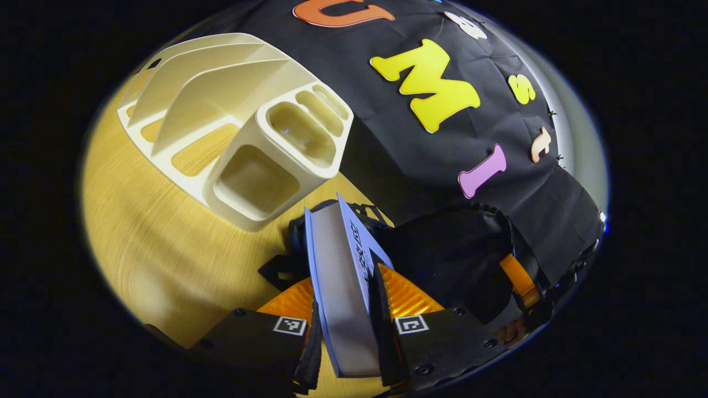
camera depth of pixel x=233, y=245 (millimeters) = 165
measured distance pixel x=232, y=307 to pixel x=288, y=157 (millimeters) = 176
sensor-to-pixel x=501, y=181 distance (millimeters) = 603
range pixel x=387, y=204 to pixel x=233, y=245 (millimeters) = 616
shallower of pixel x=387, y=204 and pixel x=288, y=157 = pixel x=288, y=157
